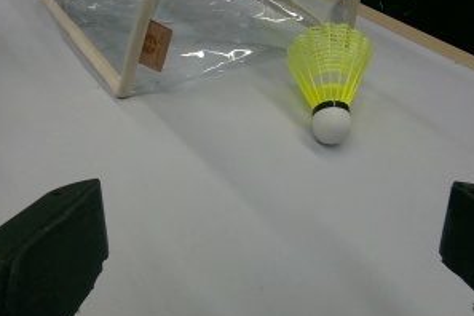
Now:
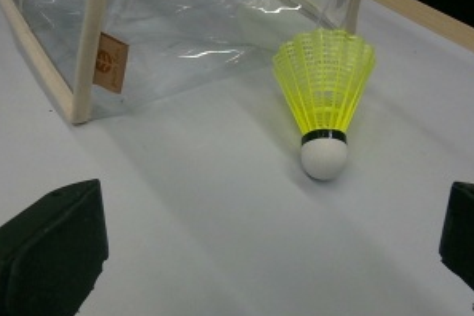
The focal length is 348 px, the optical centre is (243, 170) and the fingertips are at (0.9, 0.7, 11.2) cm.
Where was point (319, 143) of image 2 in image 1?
[328, 112]
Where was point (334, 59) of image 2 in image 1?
[339, 47]
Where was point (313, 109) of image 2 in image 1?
[322, 86]
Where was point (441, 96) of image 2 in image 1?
[427, 91]
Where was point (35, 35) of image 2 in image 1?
[82, 30]
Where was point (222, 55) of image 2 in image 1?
[241, 50]
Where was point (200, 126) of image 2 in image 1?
[226, 103]
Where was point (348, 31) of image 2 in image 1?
[350, 26]
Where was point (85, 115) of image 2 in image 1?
[129, 90]
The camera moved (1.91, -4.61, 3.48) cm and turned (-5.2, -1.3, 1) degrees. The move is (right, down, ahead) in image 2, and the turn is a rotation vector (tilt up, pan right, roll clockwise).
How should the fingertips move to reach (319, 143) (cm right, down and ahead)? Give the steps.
Same point in image 1: (328, 112)
Lens distortion: small
Corrected for the turn = (328, 112) rotated by (5.2, 1.3, -1) degrees = (337, 77)
Disparity in y = 77 - 143 = -66 px
Pixels from centre = 77 - 170 = -93 px
Depth = (focal length * move down - pixels from centre * move ahead) / disparity = (348 * (-4.61) - (-93) * 3.48) / (-66) = (-1604.28 - (-323.64)) / (-66) = -1280.64 / (-66) = 19.4 cm
Right of the camera = (x - centre x) * depth / focal length = (319 - 243) * 19.4 / 348 = 4.2 cm
Down from the camera = (y - centre y) * depth / focal length = (143 - 170) * 19.4 / 348 = -1.5 cm
Offset = (right, down, depth) - fingertips = (4.2, -1.5, 19.4) - (0.9, 0.7, 11.2) = (3.3, -2.2, 8.2) cm
Is that point where the fingertips would close? no
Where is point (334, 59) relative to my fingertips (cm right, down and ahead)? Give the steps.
Same point in image 1: (339, 47)
Lens distortion: small
Corrected for the turn = (339, 47) rotated by (5.2, 1.3, -1) degrees = (349, 7)
Disparity in y = 7 - 59 = -52 px
Pixels from centre = 7 - 170 = -163 px
Depth = (focal length * move down - pixels from centre * move ahead) / disparity = (348 * (-4.61) - (-163) * 3.48) / (-52) = (-1604.28 - (-567.24)) / (-52) = -1037.04 / (-52) = 19.9 cm
Right of the camera = (x - centre x) * depth / focal length = (334 - 243) * 19.9 / 348 = 5.2 cm
Down from the camera = (y - centre y) * depth / focal length = (59 - 170) * 19.9 / 348 = -6.3 cm
Offset = (right, down, depth) - fingertips = (5.2, -6.3, 19.9) - (0.9, 0.7, 11.2) = (4.3, -7.0, 8.7) cm
Is that point where the fingertips would close? no
